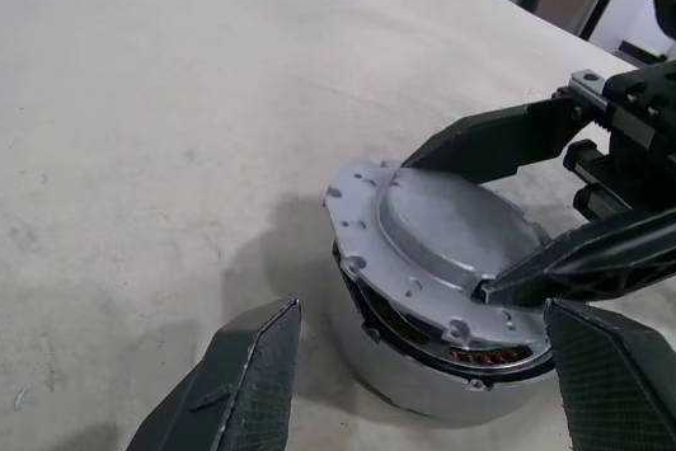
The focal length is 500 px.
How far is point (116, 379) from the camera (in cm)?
13.8
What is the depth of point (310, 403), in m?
0.154
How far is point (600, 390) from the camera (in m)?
0.082
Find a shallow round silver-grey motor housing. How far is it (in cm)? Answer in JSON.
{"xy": [421, 235], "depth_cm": 14.2}
